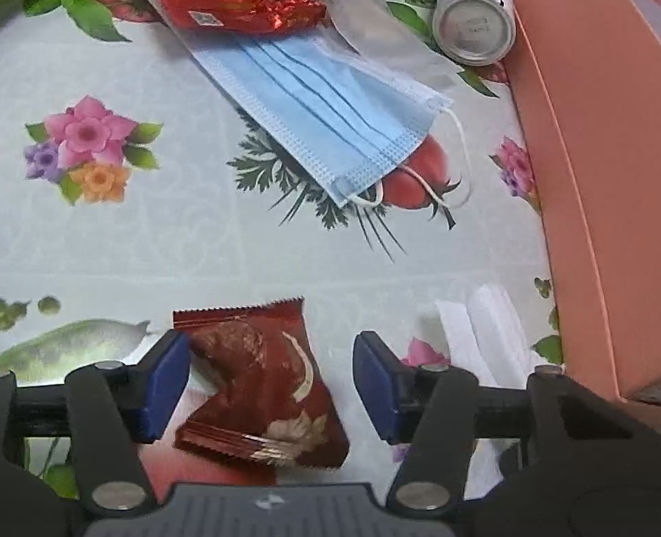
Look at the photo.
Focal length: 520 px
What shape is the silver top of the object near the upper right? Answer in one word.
Round
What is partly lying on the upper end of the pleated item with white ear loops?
A shiny red wrapped packet
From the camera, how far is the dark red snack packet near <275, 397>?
Maybe 0.148m.
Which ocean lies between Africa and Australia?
The Indian Ocean lies between Africa and Australia.
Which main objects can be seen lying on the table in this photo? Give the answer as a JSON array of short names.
["brown snack packet", "blue face mask", "shiny red wrapper", "round silver-topped item", "folded white tissue", "orange-pink box"]
